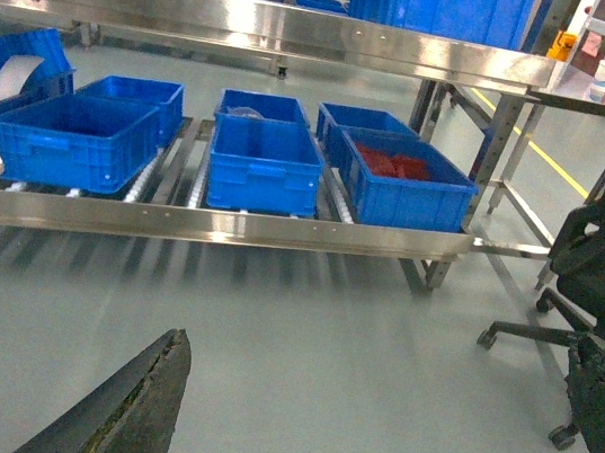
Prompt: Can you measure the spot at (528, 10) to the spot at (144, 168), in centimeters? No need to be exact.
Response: ~126 cm

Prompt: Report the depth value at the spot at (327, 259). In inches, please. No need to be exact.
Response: The spot at (327, 259) sits about 72 in away.

